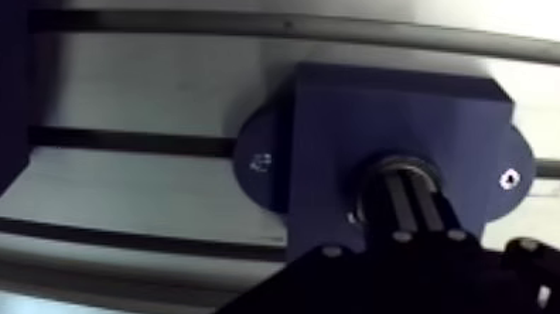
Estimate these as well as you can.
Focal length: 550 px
The z-distance from the camera to the point at (251, 197) is 0.21 meters.
The blue flanged housing at (342, 137) sits 0.18 meters from the camera.
The estimated distance from the point at (258, 279) to the point at (249, 229) is 0.03 meters.
From the camera, the point at (249, 229) is more distant than the point at (383, 133) by 0.05 meters.
Of the point at (501, 26) and the point at (126, 306), nearest the camera position is the point at (501, 26).
The picture puts the point at (502, 229) at a depth of 0.22 meters.
The point at (258, 279) is at a depth of 0.24 meters.
